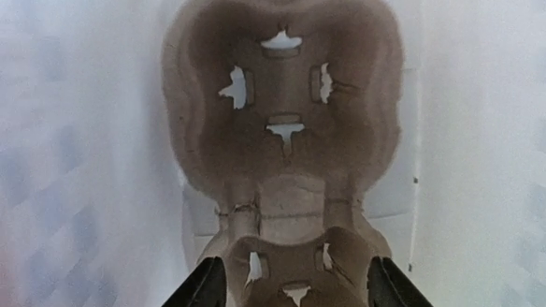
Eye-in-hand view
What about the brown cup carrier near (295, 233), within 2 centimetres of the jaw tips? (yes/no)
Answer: No
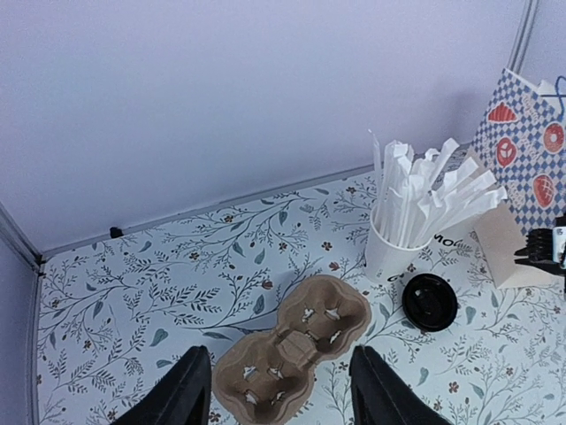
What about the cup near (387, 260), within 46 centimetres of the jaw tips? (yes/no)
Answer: Yes
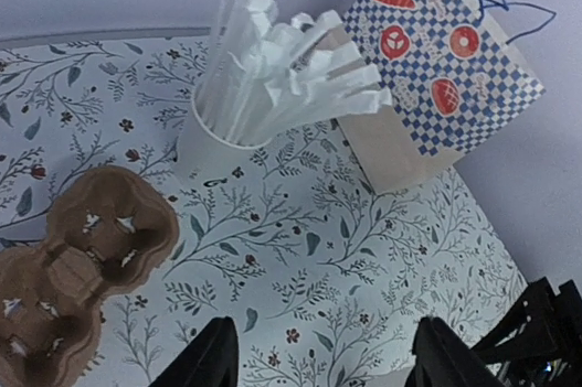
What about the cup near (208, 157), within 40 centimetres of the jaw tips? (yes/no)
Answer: Yes
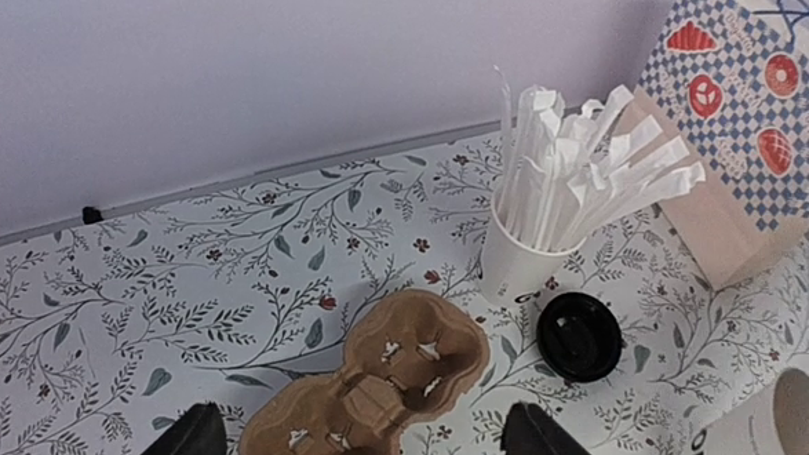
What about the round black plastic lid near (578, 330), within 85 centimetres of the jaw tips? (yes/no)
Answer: Yes
